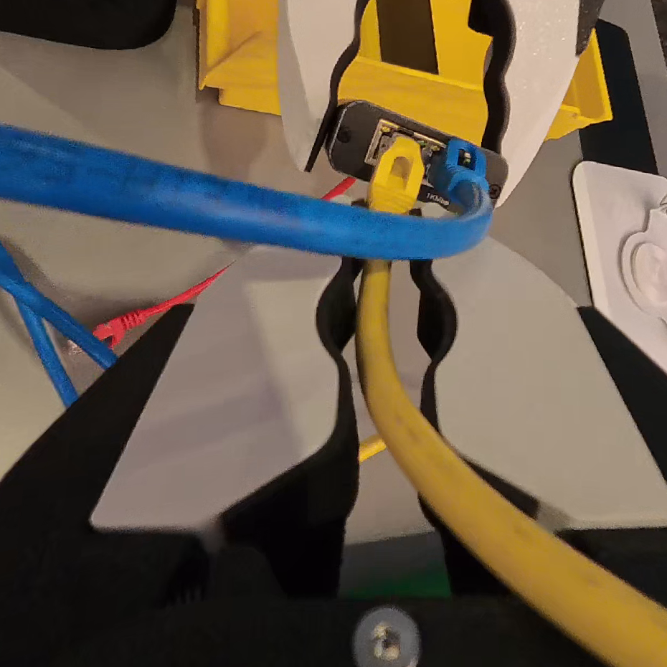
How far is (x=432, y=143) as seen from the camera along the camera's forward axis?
0.509 ft

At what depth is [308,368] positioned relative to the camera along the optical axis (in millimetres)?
87

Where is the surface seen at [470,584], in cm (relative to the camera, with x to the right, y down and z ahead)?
(1.6, 2.7, 6.9)

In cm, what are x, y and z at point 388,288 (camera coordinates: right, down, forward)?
(1.1, -0.9, 10.2)

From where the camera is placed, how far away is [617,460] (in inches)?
2.77

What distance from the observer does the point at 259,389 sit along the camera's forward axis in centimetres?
8.4

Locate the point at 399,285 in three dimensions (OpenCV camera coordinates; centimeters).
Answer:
(5.3, -4.0, 42.5)

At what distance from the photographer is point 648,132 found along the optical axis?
58.1 cm

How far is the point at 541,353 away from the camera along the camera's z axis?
8.5cm

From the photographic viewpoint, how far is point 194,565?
69mm

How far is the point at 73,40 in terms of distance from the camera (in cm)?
35.2

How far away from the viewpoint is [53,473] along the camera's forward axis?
77 mm
